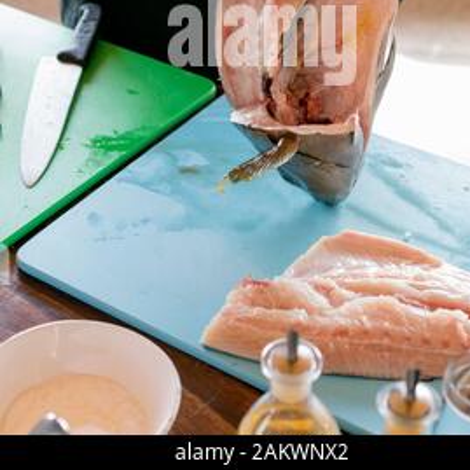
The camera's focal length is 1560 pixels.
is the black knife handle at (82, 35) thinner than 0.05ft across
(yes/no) No.
